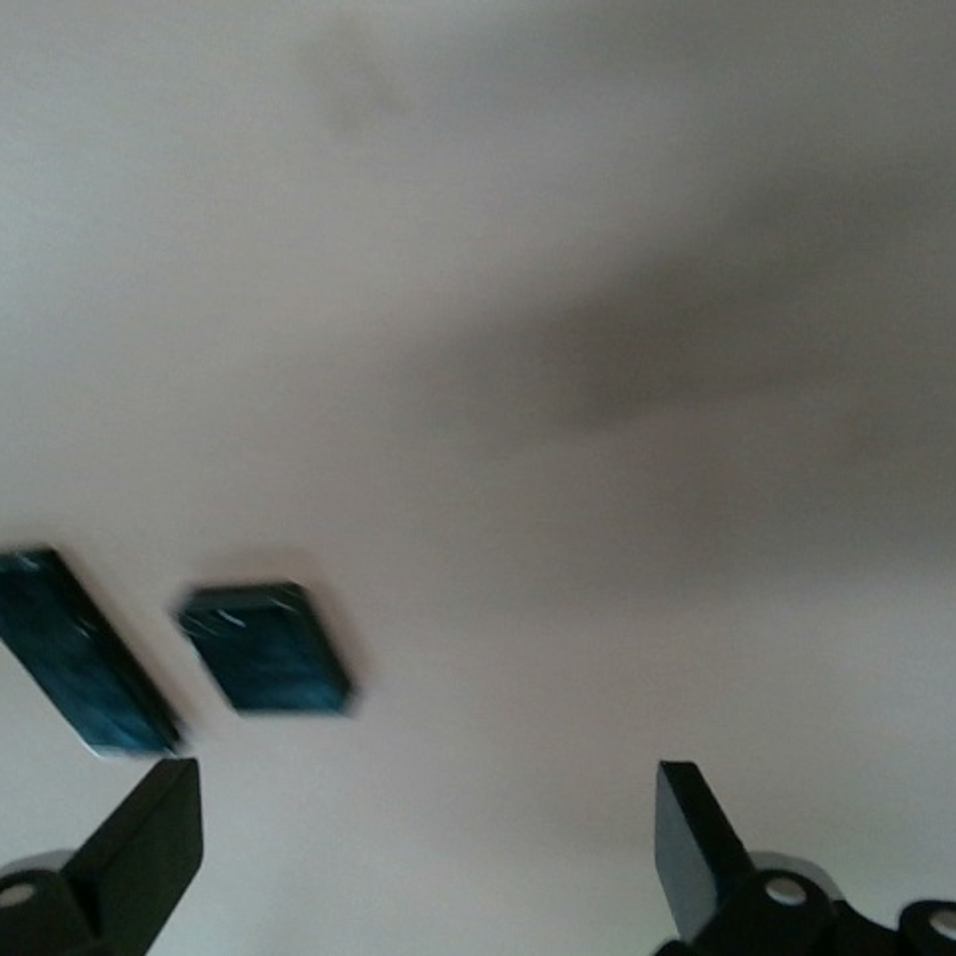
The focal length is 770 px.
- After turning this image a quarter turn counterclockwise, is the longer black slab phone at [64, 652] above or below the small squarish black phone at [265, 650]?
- below
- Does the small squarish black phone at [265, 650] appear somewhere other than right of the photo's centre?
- yes
